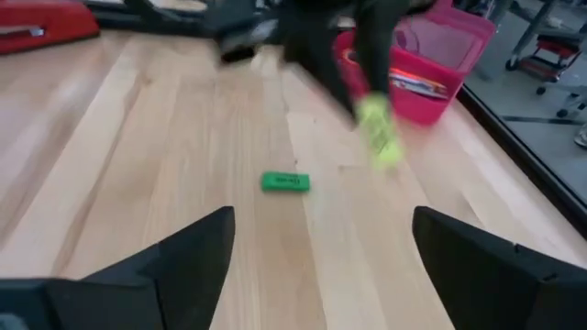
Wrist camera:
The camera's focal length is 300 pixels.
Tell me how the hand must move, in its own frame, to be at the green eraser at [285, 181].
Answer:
0.020 m to the left / 0.064 m down / 0.179 m forward
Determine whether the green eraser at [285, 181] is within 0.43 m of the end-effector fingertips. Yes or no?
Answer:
yes
